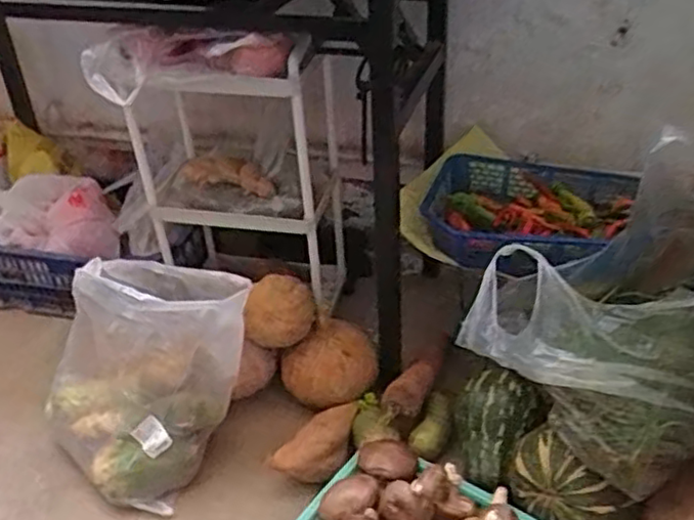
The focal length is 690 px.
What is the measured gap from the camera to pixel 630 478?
75.2 cm

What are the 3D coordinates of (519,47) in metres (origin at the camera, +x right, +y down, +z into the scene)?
(0.265, -0.326, 1.054)

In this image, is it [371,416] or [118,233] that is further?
[118,233]

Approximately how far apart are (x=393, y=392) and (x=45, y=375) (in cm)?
60.5

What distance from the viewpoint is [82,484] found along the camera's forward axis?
3.333 ft

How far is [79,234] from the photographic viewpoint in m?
1.272

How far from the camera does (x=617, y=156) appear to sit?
1101mm

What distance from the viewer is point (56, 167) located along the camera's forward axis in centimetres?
132.4

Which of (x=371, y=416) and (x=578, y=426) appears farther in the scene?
(x=371, y=416)

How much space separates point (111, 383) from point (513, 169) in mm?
680

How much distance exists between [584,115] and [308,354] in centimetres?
58.8

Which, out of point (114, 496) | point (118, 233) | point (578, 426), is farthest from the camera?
point (118, 233)

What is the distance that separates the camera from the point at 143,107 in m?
1.219

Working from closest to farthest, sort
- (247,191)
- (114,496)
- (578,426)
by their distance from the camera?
(578,426)
(114,496)
(247,191)

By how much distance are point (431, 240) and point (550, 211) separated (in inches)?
6.94

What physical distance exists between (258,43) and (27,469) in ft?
2.378

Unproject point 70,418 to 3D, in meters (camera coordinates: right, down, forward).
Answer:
(-0.412, 0.235, 1.020)

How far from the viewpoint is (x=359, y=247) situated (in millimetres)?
1423

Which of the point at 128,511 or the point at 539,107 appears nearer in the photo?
the point at 128,511

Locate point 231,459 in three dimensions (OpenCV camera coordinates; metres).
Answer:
(-0.181, 0.313, 1.079)

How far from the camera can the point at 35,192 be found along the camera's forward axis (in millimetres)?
1292

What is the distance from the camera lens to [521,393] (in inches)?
37.60

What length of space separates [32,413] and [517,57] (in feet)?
3.165
